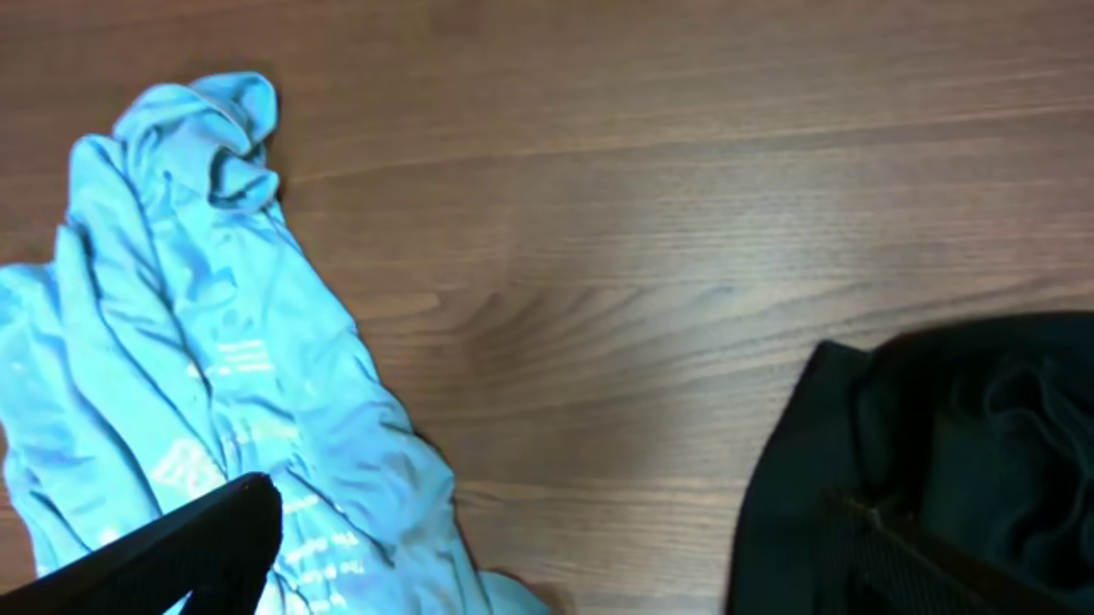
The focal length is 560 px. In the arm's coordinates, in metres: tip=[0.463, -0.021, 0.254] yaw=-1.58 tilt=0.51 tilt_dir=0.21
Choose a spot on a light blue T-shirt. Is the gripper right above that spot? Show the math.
Light blue T-shirt: at (223, 376)
Spot straight below the gripper: (596, 379)
Error right in the image ≈ -0.255 m
Error up in the image ≈ -0.003 m
Image right, in the arm's axes = (cos(yaw), sin(yaw)) = (cos(-1.58), sin(-1.58)) = (-0.009, -1.000)
Image up, in the arm's axes = (-sin(yaw), cos(yaw)) = (1.000, -0.009)
Move = error right × image right + error up × image up = -0.255 × (-0.009, -1.000) + (-0.003) × (1.000, -0.009) = (-0.001, 0.255) m
Goal = tip + move = (0.463, -0.021) + (-0.001, 0.255) = (0.462, 0.234) m
Distance to move = √((-0.001)² + 0.255²) = 0.255 m
Lined up (within 0.02 m)? 0.255 ≥ 0.02, so no
